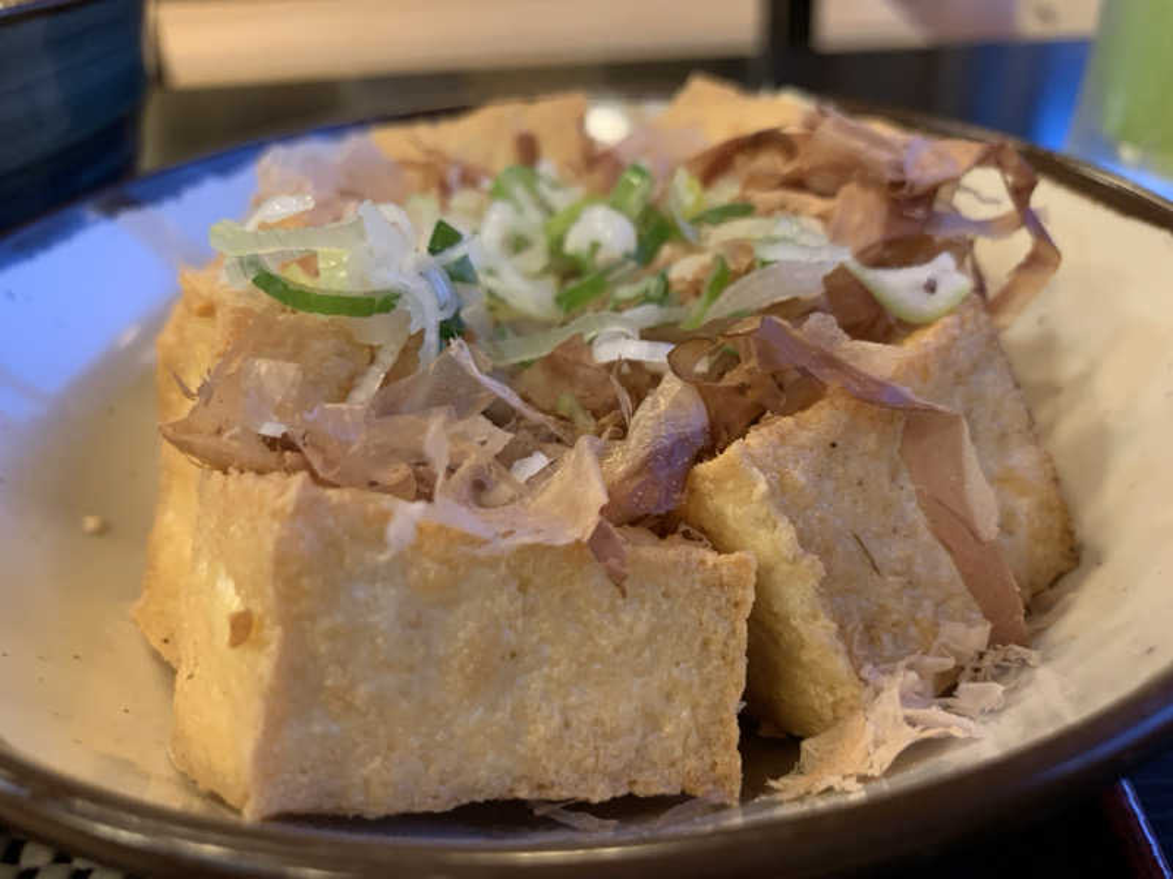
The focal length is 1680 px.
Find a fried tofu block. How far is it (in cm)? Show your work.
Pixel: (445, 659)
Edge pixels: (181, 638), (739, 686)
Apparent span = √((739 - 181)² + (686 - 638)²) = 560 px
Physical span ≈ 5.3 cm
Distance from the camera = focal length · physical span / apparent span = 1680 · 5.3 / 560 = 15.9 cm
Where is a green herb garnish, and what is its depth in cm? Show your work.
Pixel: (323, 298)
Edge pixels: (252, 284), (392, 309)
Apparent span = √((392 - 252)² + (309 - 284)²) = 142 px
Physical span ≈ 1.6 cm
Distance from the camera = focal length · physical span / apparent span = 1680 · 1.6 / 142 = 18.9 cm
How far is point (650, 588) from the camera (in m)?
0.16
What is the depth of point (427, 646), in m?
0.16
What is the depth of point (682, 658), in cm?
16.5
